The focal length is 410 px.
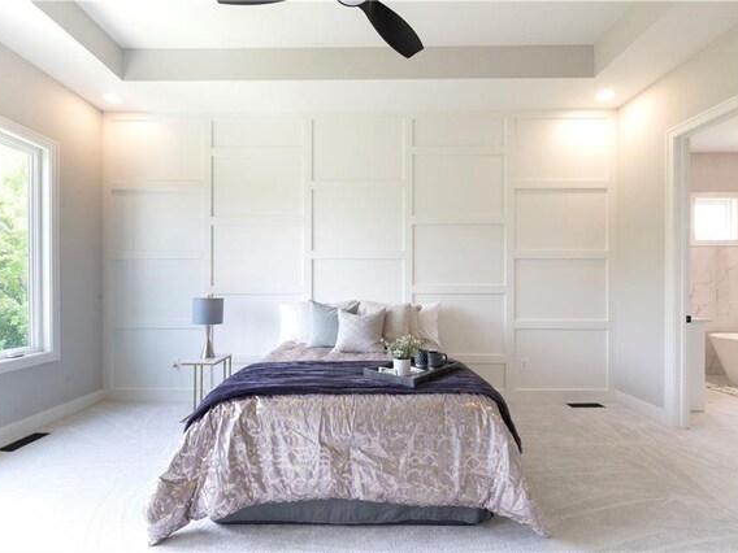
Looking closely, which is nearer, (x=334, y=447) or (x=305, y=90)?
(x=334, y=447)

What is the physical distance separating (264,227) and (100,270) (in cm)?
172

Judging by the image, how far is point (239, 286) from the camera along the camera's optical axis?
13.5 ft

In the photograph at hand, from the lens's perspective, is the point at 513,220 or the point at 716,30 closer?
the point at 716,30

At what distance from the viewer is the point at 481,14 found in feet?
10.1

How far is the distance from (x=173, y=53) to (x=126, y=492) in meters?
3.40

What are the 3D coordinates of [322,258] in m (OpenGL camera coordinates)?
(-0.47, 0.18, -4.12)

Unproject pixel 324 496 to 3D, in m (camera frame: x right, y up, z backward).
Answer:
(-0.22, -1.08, -1.99)

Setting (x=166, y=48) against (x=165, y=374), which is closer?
(x=166, y=48)

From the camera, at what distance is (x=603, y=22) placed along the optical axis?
321cm

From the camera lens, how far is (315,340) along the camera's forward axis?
3.48m

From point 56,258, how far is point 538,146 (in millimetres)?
4667

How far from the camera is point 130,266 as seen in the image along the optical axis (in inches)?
161

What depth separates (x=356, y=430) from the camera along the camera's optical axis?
6.66 feet

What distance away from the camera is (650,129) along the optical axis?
12.3 ft

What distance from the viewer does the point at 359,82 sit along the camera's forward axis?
11.6ft

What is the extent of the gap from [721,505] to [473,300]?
230cm

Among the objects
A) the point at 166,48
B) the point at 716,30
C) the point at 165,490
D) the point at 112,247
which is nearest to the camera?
the point at 165,490

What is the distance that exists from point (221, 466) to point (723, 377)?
20.2 ft

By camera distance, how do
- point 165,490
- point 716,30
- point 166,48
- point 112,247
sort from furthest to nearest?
point 112,247, point 166,48, point 716,30, point 165,490

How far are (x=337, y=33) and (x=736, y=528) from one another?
4.01m

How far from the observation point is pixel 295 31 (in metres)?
3.25

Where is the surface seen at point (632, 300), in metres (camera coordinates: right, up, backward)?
(2.51, -0.23, -3.98)
